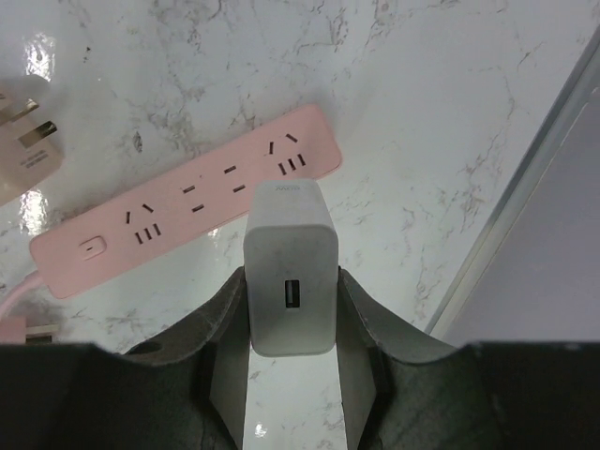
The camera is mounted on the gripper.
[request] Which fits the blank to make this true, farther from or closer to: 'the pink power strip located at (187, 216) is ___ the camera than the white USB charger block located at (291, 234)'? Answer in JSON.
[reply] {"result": "farther from"}
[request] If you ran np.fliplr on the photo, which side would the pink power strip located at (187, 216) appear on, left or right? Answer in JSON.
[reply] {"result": "right"}
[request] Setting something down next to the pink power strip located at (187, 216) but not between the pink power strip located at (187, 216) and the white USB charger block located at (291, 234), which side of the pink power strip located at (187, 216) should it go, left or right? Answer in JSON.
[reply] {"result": "left"}
